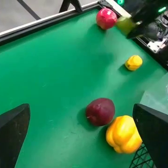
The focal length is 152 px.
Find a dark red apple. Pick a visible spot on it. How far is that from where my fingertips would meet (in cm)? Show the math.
Where the fingertips would meet: pixel (83, 111), depth ≈ 11.0 cm
Dark red apple: pixel (100, 111), depth ≈ 34.6 cm
Forward = object depth − fingertip depth = 34.6 − 11.0 = 23.6 cm
Right of the fingertips ≈ 6.1 cm
Down from the fingertips ≈ 4.0 cm
Distance = √(forward² + right² + down²) = √(23.6² + 6.1² + 4.0²) = 24.7 cm
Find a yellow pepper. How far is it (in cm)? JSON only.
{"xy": [123, 134], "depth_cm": 32.7}
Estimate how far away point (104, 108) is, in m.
0.352
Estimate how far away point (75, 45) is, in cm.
52.2
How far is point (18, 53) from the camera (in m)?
0.423
